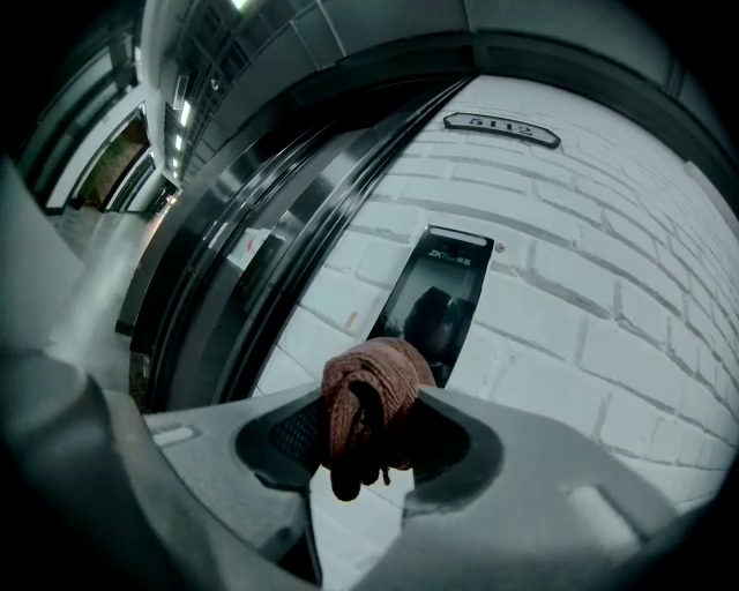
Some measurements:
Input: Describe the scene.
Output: A gripper holds a bunched brown cloth in front of a pale brick wall with a number sign and a dark wall-mounted panel. To the left are a dark-framed doorway and a long corridor lit by ceiling lights.
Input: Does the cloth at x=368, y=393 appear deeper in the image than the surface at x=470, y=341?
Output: no
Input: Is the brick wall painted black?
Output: No, the brick wall is white.
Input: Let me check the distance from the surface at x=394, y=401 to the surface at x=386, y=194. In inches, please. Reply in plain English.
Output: Close to 10.5 inches.
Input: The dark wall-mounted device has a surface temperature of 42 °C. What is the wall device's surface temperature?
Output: The wall device's surface temperature is 42 °C.
